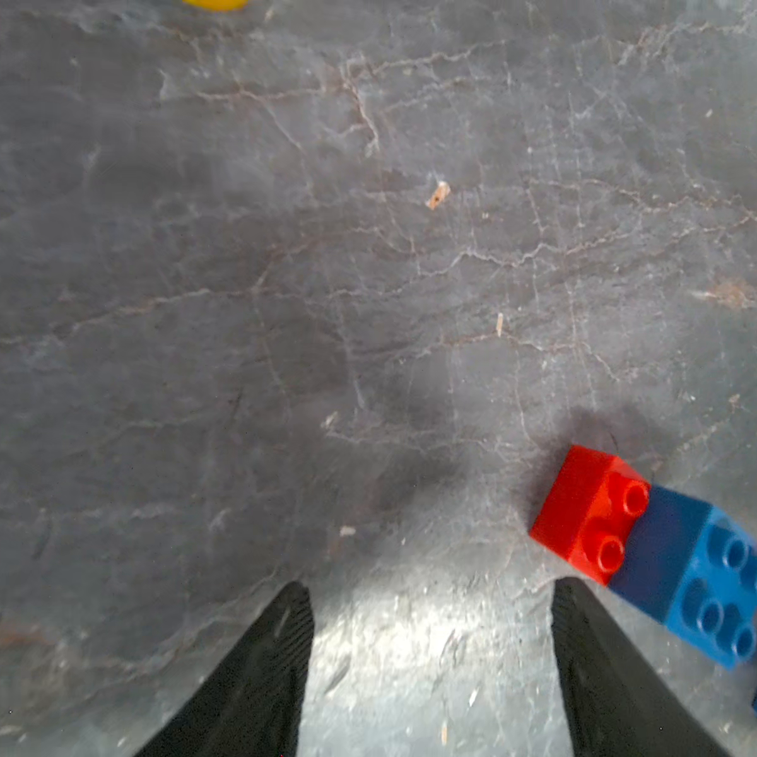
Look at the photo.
* **left or right from the fingertips to the red lego brick @ (595, 506):** right
* **fingers to the blue lego brick @ (696, 574) forward along the gripper's pointing direction (cm):** 1.2
* **the blue lego brick @ (696, 574) lateral side relative to the gripper:** right
* **TCP approach offset of the red lego brick @ (595, 506) (cm):** 2.8
